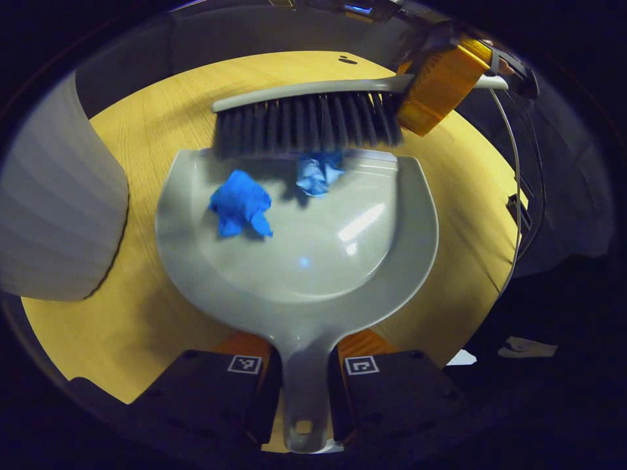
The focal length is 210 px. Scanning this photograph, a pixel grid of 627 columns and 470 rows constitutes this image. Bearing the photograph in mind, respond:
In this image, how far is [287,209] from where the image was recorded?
0.534 ft

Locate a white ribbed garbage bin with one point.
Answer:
(59, 222)

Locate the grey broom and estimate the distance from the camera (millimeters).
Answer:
(307, 117), 126 millimeters

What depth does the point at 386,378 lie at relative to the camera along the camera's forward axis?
0.06 metres

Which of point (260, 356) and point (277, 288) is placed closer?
point (260, 356)

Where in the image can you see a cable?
(518,177)

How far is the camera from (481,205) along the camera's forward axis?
0.788 feet

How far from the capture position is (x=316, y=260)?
16.0cm

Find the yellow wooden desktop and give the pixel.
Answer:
[147,313]

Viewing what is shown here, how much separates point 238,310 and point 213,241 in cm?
6.5

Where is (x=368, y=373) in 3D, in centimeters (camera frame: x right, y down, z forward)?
(2.3, 6.3, 6.5)

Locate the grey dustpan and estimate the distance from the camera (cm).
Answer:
[343,261], 16.2 cm

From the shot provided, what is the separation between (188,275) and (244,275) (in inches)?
1.67

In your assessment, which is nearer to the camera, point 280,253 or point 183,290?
point 183,290

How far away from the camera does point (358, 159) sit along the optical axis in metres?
0.16

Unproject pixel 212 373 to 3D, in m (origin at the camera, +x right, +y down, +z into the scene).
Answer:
(-0.040, 0.063, 0.059)

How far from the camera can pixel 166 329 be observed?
0.17 metres

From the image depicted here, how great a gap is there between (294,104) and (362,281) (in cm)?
16.2

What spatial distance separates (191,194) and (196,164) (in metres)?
0.03

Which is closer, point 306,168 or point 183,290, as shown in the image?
point 183,290

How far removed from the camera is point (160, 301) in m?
0.17

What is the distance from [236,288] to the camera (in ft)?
0.47
